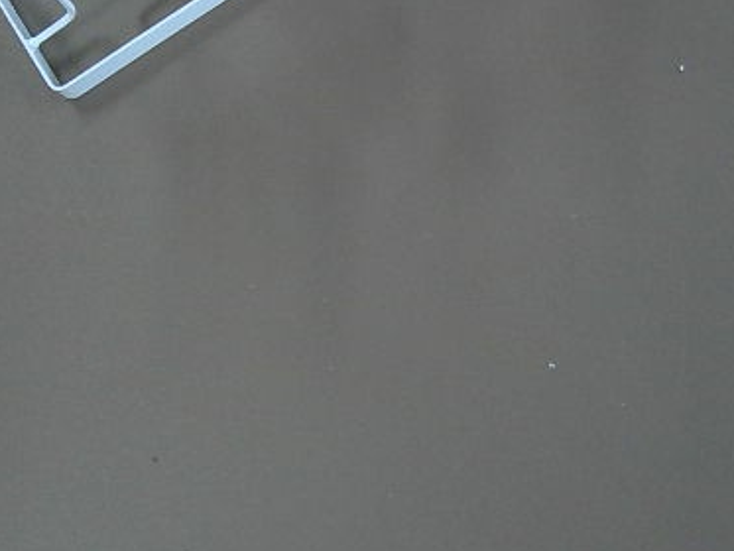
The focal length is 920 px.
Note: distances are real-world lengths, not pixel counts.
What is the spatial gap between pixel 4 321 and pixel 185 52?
0.138 meters

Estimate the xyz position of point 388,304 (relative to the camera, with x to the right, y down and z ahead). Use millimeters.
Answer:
(9, 12, 375)

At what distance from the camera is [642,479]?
362 mm

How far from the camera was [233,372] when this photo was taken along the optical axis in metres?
0.379

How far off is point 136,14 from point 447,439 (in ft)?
0.733

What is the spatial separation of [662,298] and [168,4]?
0.241 metres

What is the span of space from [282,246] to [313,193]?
0.084 feet

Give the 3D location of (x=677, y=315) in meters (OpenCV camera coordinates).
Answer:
(0.123, 0.016, 0.365)

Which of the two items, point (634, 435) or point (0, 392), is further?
point (0, 392)

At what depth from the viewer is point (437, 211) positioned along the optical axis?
37.6 cm

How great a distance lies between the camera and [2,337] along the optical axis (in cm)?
38.9

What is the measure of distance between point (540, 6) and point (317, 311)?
0.158m

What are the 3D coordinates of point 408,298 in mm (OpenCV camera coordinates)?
(17, 9, 375)

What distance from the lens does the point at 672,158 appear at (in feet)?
1.210

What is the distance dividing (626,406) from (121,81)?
0.820 ft

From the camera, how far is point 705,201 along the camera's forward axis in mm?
367

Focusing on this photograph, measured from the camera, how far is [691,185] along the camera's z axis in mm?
367

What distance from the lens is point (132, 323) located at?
1.260ft

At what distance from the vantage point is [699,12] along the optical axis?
0.371 meters

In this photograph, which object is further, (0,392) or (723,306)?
(0,392)
